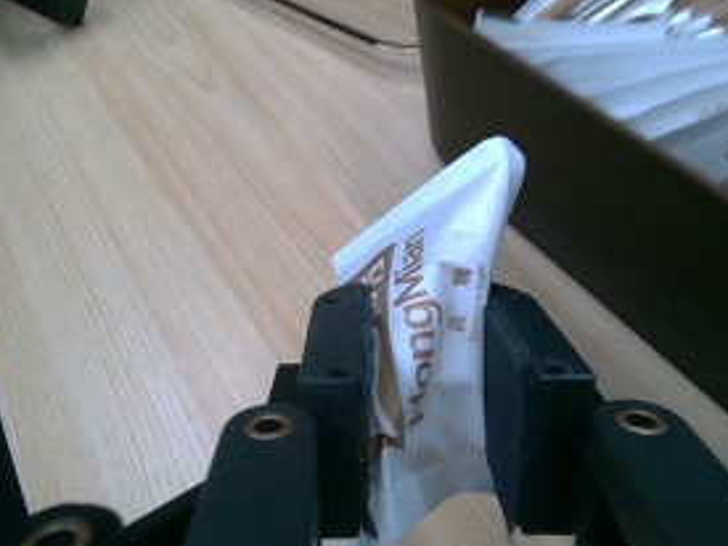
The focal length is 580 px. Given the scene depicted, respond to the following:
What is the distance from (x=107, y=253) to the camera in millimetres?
215

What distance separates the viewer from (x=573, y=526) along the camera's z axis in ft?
0.24

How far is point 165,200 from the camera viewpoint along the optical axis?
0.23 meters

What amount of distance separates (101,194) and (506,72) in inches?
6.65

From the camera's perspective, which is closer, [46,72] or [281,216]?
[281,216]

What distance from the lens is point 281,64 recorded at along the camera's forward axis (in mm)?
258

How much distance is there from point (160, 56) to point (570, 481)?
275 millimetres

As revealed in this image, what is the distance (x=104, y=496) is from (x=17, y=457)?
35mm

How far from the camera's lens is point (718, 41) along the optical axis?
14.2 cm

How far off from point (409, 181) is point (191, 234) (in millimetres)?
82

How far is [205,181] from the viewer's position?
22.7 centimetres

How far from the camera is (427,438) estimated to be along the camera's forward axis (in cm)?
8.6

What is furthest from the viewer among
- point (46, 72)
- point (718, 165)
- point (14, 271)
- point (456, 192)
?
point (46, 72)

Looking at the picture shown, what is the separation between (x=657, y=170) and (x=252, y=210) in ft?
0.46

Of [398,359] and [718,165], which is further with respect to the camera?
[718,165]

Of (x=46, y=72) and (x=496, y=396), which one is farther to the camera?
(x=46, y=72)

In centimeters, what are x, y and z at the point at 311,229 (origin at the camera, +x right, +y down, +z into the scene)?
(-1.9, -1.5, 20.3)

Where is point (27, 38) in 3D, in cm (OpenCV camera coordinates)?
(-18.2, -12.7, 31.5)

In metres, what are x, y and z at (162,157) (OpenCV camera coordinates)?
(-0.083, -0.047, 0.239)

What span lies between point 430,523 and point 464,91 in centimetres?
11.8

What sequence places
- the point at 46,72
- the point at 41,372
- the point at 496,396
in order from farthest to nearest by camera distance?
the point at 46,72 → the point at 41,372 → the point at 496,396

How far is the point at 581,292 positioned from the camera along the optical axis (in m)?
0.17

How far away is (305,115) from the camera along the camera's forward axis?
0.24 m
